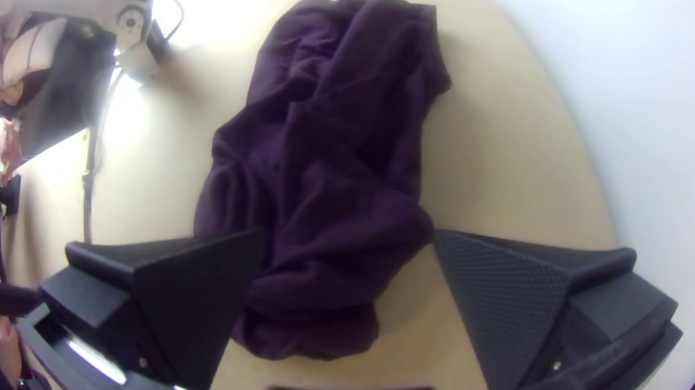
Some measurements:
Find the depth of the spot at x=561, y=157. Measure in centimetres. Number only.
32.1
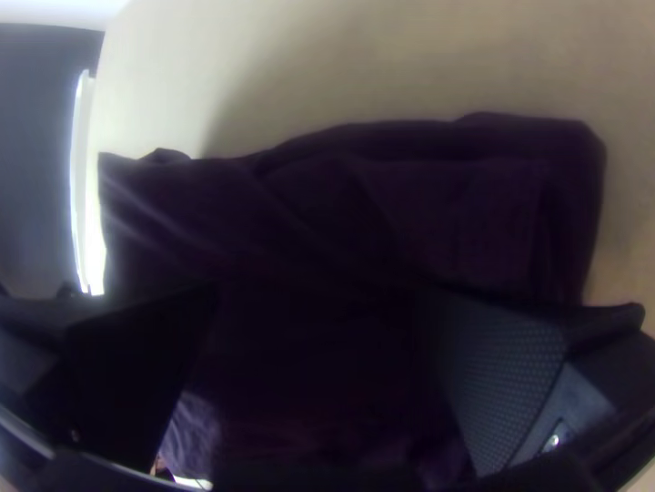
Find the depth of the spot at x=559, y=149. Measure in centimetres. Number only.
6.7
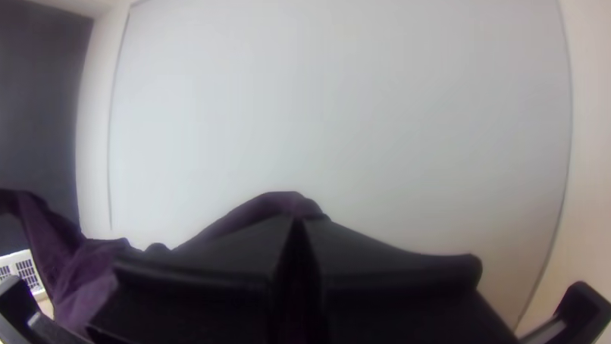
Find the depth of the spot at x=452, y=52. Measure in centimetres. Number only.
56.3
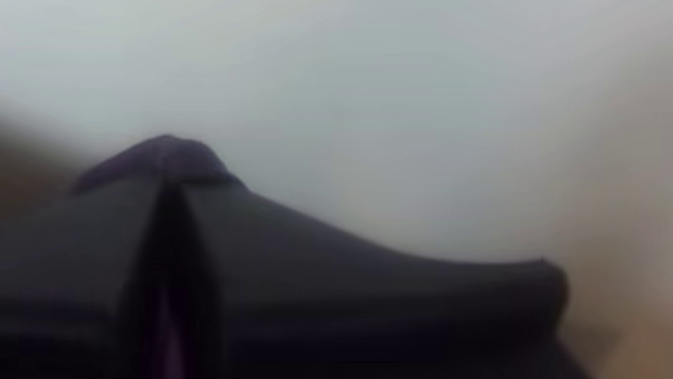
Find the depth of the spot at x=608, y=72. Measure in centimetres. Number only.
37.7
